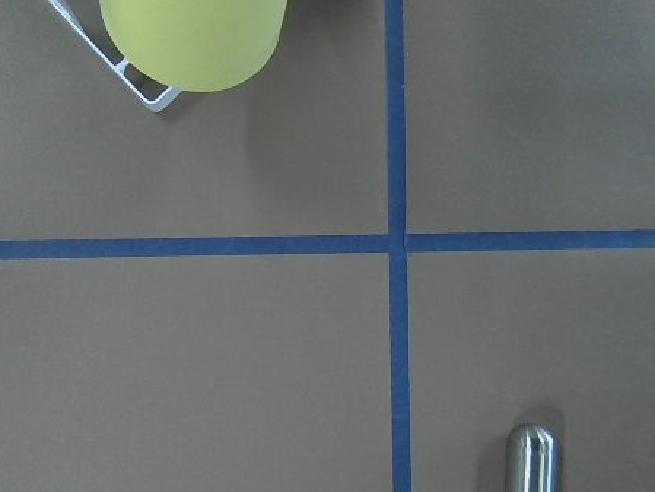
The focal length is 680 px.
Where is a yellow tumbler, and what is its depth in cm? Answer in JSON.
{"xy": [200, 35], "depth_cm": 24.7}
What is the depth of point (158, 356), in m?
0.362
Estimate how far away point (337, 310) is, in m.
0.363
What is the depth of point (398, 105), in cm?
36.2
